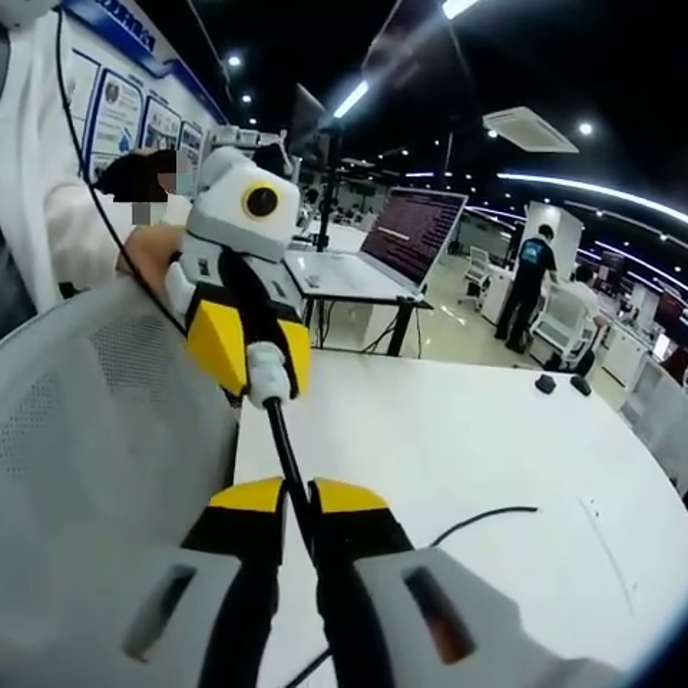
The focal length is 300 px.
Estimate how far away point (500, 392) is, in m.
0.602
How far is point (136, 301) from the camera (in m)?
0.256
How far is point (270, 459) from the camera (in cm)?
36.5
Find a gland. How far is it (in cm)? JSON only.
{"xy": [265, 377], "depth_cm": 13.4}
